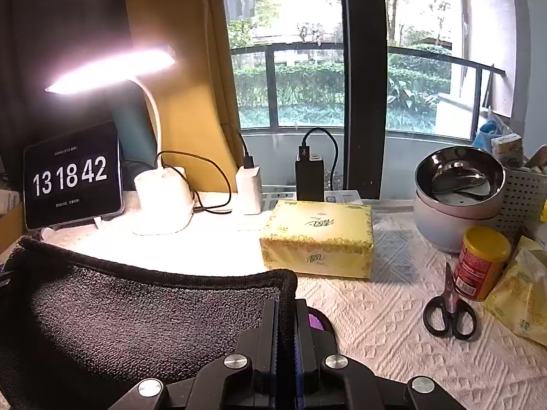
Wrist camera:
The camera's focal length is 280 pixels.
### Looking at the yellow tissue box at pixel (305, 236), how wide is it? Roughly is fine.
About 5 in

### Looking at this photo, is the clock at pixel (71, 175) or the yellow tissue box at pixel (305, 236) farther from where the picture was taken?
The clock

### Can you estimate how far the yellow tissue box at pixel (305, 236) is from the clock at pixel (71, 175)? Roughly is fine.
About 18 in

